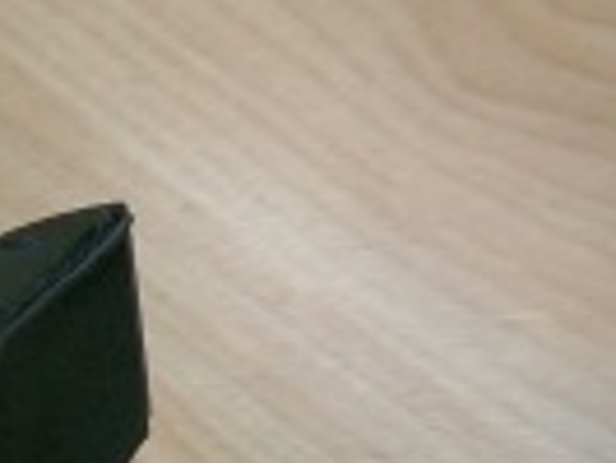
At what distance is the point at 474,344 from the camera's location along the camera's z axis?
15.7 cm

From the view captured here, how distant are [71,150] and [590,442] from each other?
107mm

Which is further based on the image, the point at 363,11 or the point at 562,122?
the point at 363,11

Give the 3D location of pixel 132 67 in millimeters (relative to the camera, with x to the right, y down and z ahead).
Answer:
(-33, -32, 201)

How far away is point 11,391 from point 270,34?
13.3 centimetres

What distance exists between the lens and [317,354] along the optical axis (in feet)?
0.531

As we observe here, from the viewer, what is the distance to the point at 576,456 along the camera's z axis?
0.144 metres

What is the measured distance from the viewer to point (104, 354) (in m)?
0.089

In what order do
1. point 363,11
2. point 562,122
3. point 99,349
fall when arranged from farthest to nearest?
point 363,11 → point 562,122 → point 99,349

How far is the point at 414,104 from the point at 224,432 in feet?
0.218

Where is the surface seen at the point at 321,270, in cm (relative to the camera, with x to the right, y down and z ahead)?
(0.3, 0.6, 16.9)

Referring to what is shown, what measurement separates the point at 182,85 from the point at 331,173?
0.037 m

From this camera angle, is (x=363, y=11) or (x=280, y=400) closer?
(x=280, y=400)

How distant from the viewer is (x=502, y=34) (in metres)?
0.187

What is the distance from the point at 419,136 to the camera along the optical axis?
179mm

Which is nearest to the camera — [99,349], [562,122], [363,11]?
[99,349]

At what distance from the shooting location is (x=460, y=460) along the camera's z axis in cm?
14.8

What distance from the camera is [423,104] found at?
182 millimetres

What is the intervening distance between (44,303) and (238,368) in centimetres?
8.7

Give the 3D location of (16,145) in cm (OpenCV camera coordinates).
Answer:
(-5.2, -1.6, 19.7)

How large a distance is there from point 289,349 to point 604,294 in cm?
5.1

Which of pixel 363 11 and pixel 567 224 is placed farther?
pixel 363 11

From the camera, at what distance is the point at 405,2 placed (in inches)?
7.71
